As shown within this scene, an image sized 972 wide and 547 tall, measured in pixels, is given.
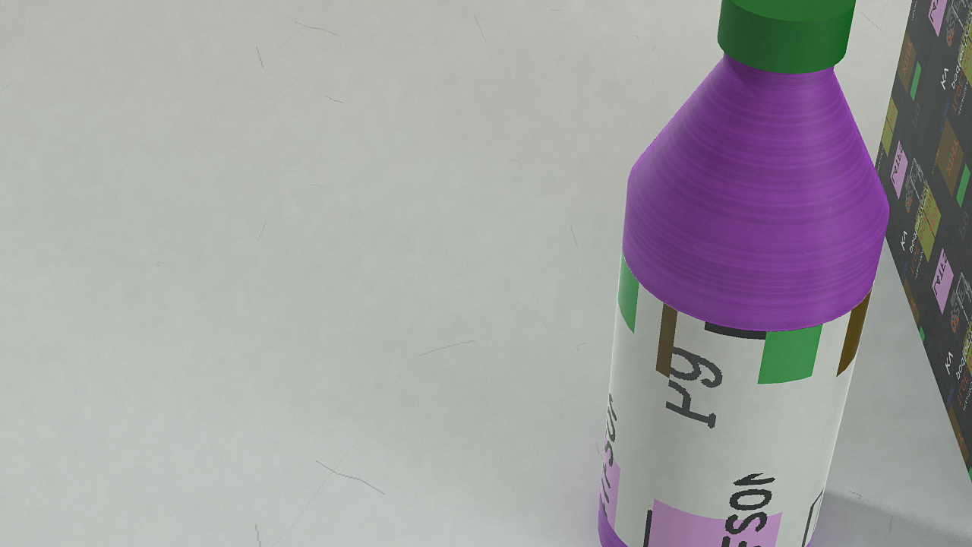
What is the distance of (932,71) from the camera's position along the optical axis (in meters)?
0.483

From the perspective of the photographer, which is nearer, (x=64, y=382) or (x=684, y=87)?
(x=64, y=382)

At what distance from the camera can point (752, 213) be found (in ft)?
1.012

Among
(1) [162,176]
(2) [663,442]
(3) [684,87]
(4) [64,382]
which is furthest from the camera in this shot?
(3) [684,87]

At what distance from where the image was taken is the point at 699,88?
0.323 metres

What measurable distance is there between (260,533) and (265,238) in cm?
15.7

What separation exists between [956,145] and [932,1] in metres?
0.063

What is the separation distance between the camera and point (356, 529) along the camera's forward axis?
414 millimetres

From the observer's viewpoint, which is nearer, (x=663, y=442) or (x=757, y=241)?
(x=757, y=241)

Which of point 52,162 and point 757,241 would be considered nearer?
point 757,241

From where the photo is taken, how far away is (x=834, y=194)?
310 millimetres

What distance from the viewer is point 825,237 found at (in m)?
0.310

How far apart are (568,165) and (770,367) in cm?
26.4

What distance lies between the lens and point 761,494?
1.173 ft

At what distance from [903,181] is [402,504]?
0.239 metres

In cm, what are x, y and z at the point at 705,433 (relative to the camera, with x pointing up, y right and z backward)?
(-4.2, 5.8, -34.5)

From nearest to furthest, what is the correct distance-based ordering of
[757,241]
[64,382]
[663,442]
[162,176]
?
[757,241], [663,442], [64,382], [162,176]

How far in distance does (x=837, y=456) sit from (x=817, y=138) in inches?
6.60

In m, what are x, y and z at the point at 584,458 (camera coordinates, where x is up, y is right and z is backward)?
(-0.062, 0.033, -0.439)

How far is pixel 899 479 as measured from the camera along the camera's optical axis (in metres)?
0.432

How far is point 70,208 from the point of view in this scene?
55.1 centimetres

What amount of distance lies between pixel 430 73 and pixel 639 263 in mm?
331

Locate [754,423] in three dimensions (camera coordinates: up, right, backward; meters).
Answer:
(-0.039, 0.069, -0.340)
